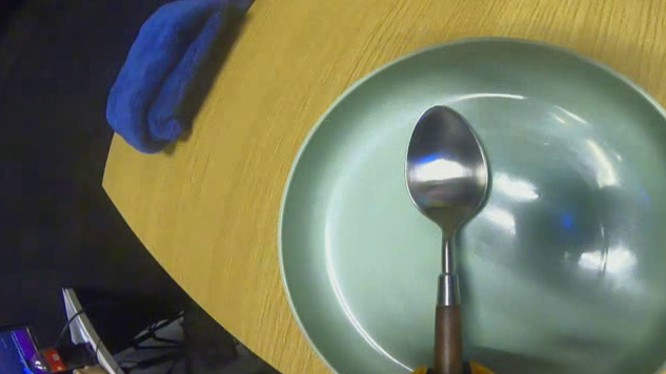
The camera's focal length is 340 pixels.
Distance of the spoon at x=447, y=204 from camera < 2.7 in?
no
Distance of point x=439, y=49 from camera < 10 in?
yes
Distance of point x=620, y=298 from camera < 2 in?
no
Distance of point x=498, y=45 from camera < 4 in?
no
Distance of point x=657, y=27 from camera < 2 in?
no
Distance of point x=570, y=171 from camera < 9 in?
yes
